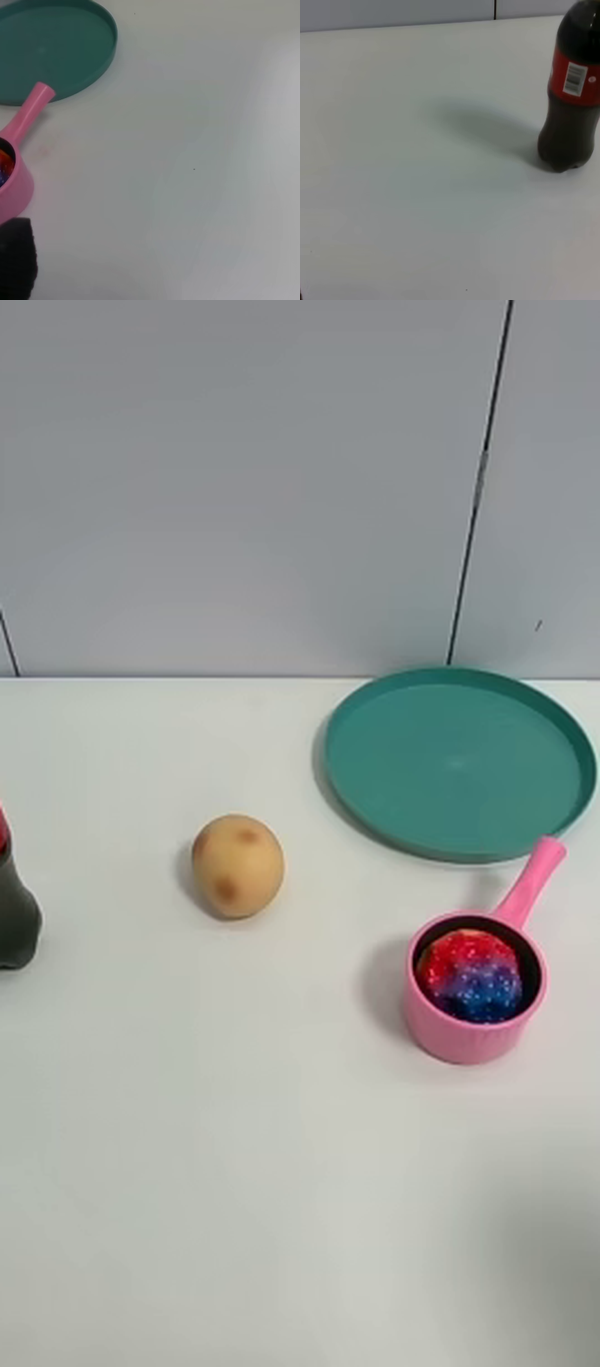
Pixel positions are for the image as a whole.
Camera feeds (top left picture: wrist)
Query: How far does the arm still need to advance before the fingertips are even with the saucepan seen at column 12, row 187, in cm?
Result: Only counting the approach direction, the saucepan seen at column 12, row 187 is forward of the fingertip plane by 22.0 cm.
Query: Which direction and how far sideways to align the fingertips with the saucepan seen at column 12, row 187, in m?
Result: The left/right gap between the gripper fingers and the saucepan seen at column 12, row 187 measures 0.164 m left.
